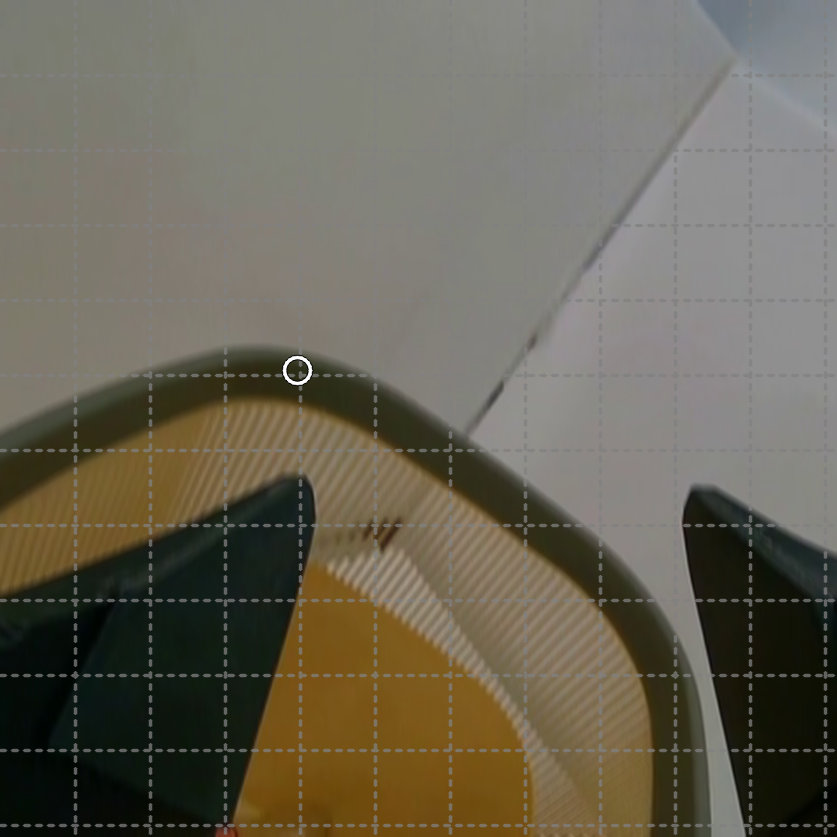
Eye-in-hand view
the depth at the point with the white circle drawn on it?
298 mm.
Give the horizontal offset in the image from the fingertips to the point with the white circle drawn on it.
93 mm left.
